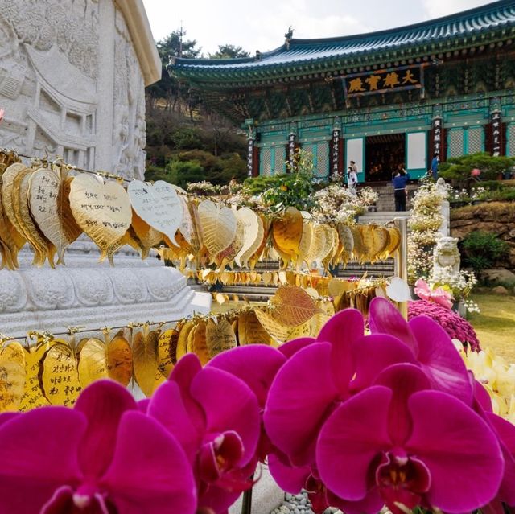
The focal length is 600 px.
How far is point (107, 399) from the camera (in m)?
1.837
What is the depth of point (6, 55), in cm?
361.5
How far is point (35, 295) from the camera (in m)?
3.260
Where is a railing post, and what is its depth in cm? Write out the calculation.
Location: (402, 260)
Edges: (401, 218), (405, 319)
Size in the image = √((405 - 401)² + (319 - 218)²) = 101 px
Physical size ≈ 56.5 cm
Depth = focal length · physical size / size in the image = 600 · 56.5 / 101 = 335.6 cm
